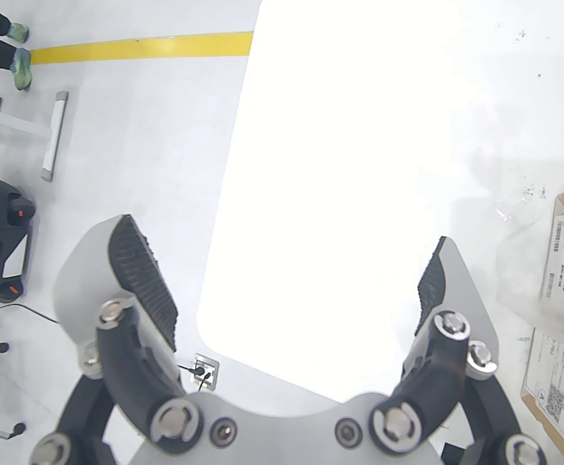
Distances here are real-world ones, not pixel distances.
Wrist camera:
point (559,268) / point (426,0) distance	36 cm.
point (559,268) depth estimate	28 cm.
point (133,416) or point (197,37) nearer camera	Point (133,416).
